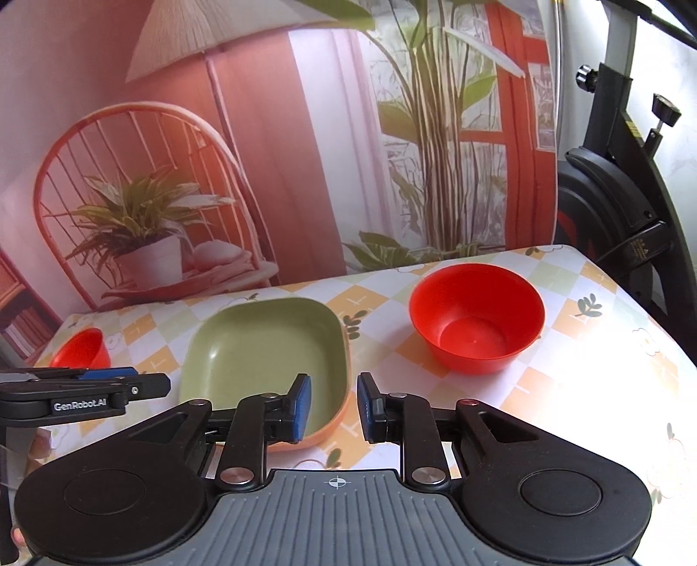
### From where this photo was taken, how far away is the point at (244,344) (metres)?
0.304 metres.

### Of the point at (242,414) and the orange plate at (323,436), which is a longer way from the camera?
The orange plate at (323,436).

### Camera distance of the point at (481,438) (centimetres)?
6.7 centimetres.

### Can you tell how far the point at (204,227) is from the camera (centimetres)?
49.1 centimetres.

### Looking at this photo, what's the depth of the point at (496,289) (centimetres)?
28.4 centimetres.

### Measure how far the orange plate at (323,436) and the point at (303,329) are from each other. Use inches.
4.3 inches.

